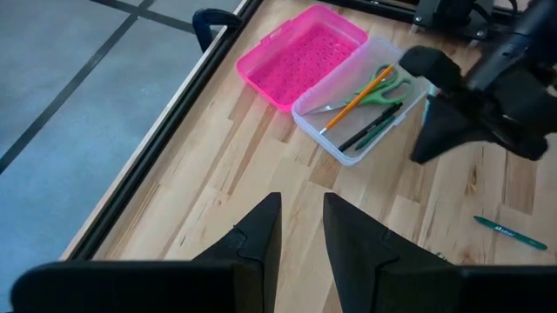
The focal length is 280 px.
Input: Which of the surface at [23, 101] and the orange pencil at [357, 97] is the camera farther from?
Output: That would be the surface at [23, 101].
Input: I'm trying to tell which is farther from the camera, the surface at [244, 213] or the surface at [448, 114].
Output: The surface at [244, 213], it's more distant.
Input: Range to the surface at [345, 67]?
Output: 49.8 cm.
